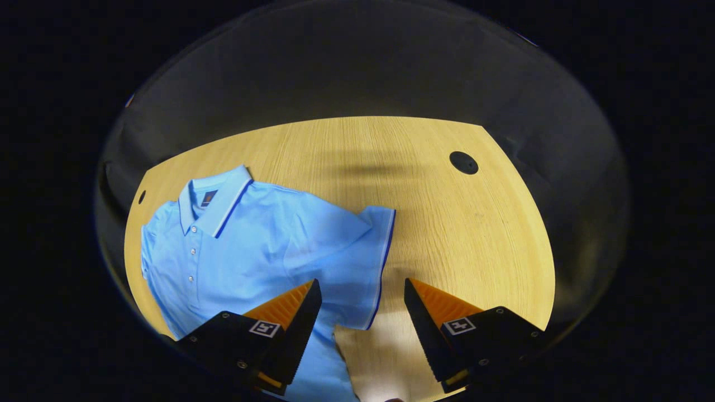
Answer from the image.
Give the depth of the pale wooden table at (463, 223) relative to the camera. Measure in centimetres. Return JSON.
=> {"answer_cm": 19.1}
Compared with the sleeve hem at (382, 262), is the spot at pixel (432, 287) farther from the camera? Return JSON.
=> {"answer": false}
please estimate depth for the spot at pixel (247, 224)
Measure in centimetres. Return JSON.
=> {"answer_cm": 18.2}
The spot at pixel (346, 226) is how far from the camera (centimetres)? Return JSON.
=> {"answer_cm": 18.9}
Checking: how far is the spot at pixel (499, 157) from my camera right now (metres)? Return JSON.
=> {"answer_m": 0.260}
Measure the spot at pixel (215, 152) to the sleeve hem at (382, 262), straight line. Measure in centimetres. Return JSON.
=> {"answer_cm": 38.6}
